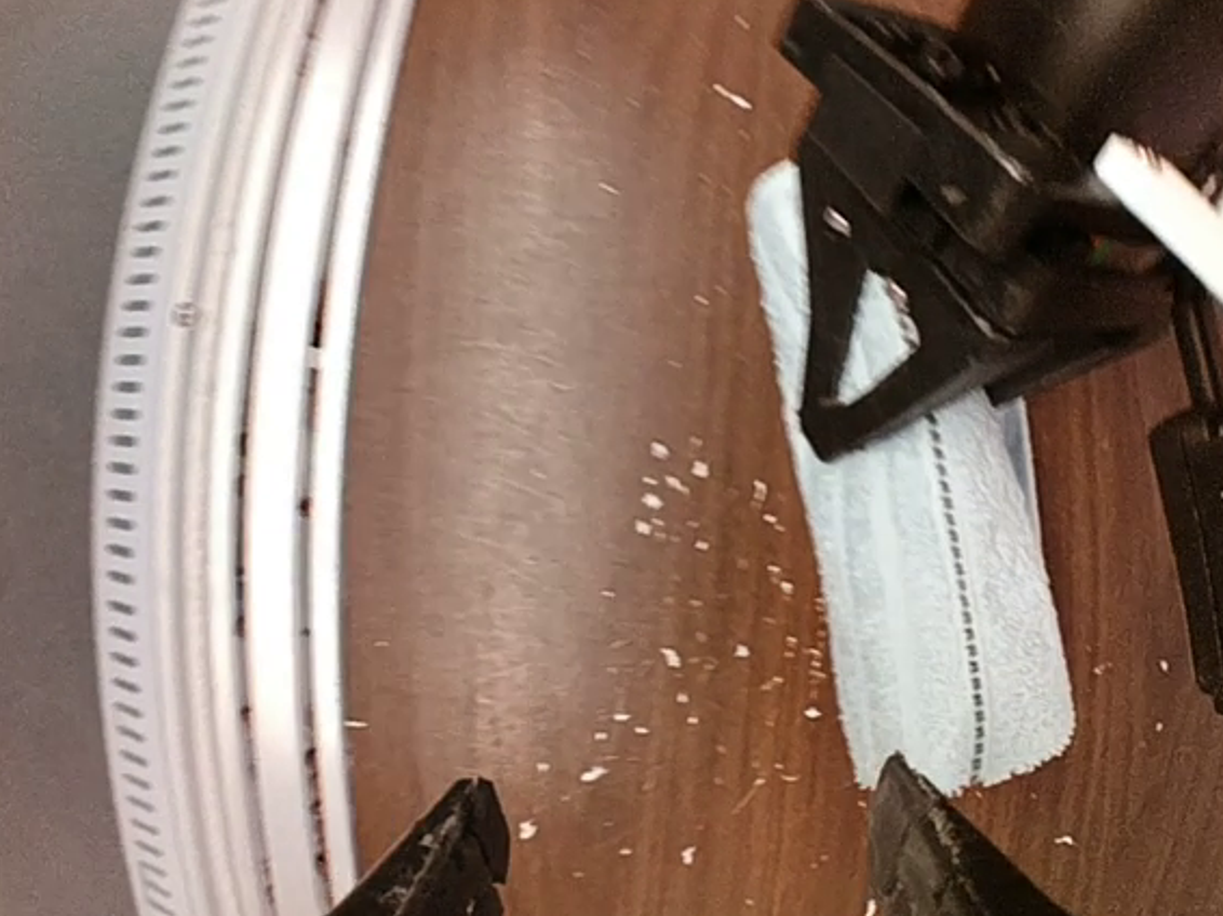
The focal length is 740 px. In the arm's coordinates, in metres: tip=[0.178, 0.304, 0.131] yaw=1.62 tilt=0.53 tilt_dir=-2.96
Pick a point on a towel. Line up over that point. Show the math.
Towel: at (949, 662)
Spot straight below the gripper: (719, 652)
Gap right in the picture ≈ 0.052 m
Gap up in the picture ≈ 0.008 m
Picture right, in the arm's axes = (cos(yaw), sin(yaw)) = (cos(1.62), sin(1.62)) = (-0.049, 0.999)
Picture up, in the arm's axes = (-sin(yaw), cos(yaw)) = (-0.999, -0.049)
Move = gap right × picture right + gap up × picture up = 0.052 × (-0.049, 0.999) + 0.008 × (-0.999, -0.049) = (-0.011, 0.052) m
Target = tip + move = (0.178, 0.304) + (-0.011, 0.052) = (0.167, 0.356) m
Length of the move = √((-0.011)² + 0.052²) = 0.053 m
Lined up to begin with (within 0.02 m)? 0.053 ≥ 0.02, so no
